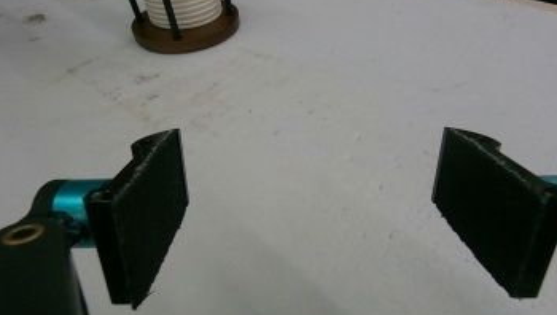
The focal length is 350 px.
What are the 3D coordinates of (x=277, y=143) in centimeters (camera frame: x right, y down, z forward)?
(0.0, -0.9, 23.2)

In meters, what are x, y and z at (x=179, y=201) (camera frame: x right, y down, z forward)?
(-0.031, 0.014, 0.109)

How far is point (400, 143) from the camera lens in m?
0.226

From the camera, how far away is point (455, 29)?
0.329m

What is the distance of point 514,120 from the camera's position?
0.236m

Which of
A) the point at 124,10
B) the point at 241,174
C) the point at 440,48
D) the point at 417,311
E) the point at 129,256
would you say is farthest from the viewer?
the point at 124,10

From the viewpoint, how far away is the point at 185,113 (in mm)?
261

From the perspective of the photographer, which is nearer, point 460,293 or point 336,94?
point 460,293

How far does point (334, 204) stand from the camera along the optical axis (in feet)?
0.641

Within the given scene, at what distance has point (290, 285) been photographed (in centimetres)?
16.4

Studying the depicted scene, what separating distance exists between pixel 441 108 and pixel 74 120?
0.273 m

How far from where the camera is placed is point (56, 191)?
0.271 ft

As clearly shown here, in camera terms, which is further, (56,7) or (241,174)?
(56,7)

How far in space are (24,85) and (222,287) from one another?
0.877ft

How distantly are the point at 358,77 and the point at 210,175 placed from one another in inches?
5.81

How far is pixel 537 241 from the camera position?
73mm

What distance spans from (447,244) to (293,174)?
9.3cm

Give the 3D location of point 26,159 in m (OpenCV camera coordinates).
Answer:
(-0.172, 0.002, 0.236)

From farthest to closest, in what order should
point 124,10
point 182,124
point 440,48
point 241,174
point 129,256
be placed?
point 124,10
point 440,48
point 182,124
point 241,174
point 129,256

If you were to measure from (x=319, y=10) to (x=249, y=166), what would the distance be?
0.231m

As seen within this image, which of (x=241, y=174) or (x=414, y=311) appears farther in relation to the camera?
(x=241, y=174)

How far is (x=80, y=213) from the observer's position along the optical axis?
0.080 m

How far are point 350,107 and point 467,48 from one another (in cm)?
13.6
